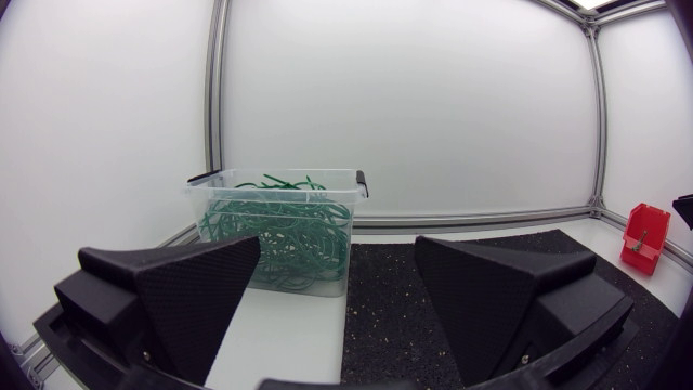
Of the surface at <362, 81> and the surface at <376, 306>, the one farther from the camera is the surface at <362, 81>.
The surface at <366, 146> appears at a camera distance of 24.1 in.
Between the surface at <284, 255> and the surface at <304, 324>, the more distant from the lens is the surface at <284, 255>.
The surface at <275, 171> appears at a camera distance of 18.9 in.
